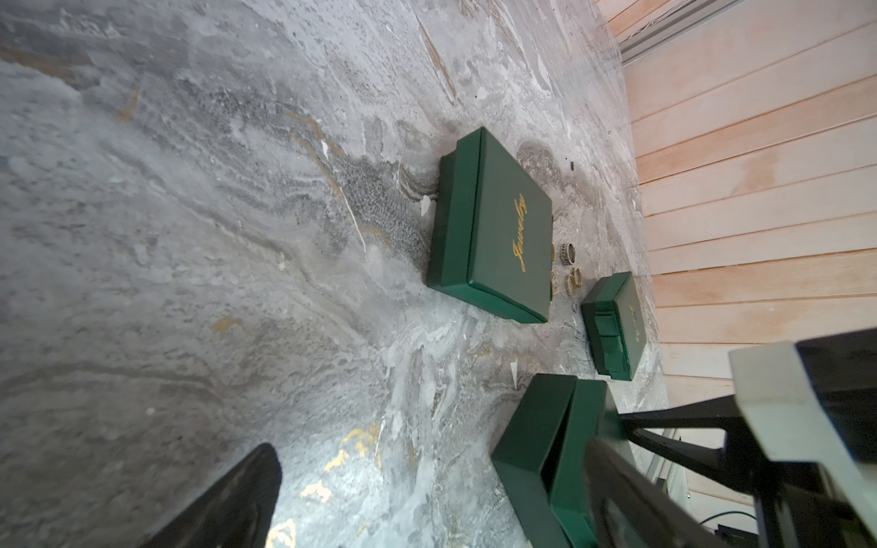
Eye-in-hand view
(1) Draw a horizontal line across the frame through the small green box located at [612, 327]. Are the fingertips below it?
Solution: Yes.
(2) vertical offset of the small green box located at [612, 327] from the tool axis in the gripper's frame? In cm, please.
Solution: The up/down move of the end effector in its own frame that lines it up with the small green box located at [612, 327] is 8.5 centimeters down.
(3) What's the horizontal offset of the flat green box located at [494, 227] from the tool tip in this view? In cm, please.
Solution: 3.4 centimeters to the right to line up with the flat green box located at [494, 227].
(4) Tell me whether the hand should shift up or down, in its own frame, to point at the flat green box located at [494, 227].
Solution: To aim directly at the flat green box located at [494, 227], the end effector must shift, in its own frame, up.
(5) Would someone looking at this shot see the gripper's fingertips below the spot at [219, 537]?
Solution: No.
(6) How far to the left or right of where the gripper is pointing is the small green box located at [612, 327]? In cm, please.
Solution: Approximately 17.8 centimeters to the right.
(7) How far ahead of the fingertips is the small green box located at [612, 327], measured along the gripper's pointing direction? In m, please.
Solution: 0.185 meters along the approach axis.
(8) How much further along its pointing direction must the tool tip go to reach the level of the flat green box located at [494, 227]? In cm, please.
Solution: Approx. 9.4 centimeters.
